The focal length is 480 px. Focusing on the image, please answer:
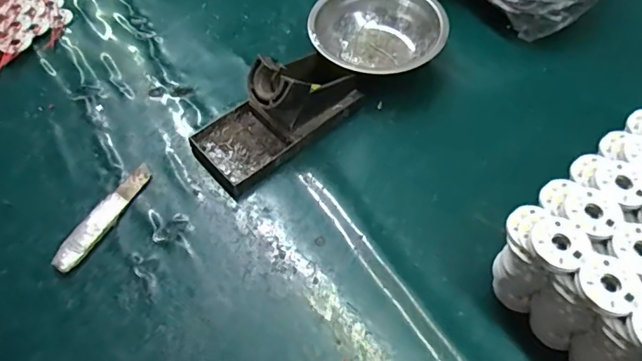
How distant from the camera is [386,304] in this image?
0.343m

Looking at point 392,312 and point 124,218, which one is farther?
point 124,218

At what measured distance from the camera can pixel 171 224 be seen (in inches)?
14.89

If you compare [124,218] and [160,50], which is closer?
[124,218]

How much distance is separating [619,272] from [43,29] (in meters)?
0.548

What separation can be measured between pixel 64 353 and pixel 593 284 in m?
0.333

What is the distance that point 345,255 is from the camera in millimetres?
361

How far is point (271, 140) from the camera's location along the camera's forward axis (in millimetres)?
421

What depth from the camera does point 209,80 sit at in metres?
0.462

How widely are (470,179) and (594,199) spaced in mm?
120

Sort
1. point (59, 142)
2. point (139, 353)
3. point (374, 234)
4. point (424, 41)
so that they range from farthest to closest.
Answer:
point (424, 41), point (59, 142), point (374, 234), point (139, 353)

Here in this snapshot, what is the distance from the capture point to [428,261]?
14.33 inches

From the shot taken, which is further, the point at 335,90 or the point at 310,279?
the point at 335,90

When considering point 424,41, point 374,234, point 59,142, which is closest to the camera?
point 374,234

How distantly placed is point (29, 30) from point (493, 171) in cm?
48.2

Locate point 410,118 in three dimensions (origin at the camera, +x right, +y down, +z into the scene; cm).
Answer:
(8.2, -5.7, 44.1)

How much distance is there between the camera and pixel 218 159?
40.6 cm

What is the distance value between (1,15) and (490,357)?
22.24 inches

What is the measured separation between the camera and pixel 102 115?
1.436ft

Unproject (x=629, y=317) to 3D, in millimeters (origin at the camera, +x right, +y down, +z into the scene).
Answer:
(159, 70, 257)

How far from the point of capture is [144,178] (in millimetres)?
398

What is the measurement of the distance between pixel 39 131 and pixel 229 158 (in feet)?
0.592

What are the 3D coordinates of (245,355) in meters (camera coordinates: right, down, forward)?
(-0.051, 0.117, 0.326)
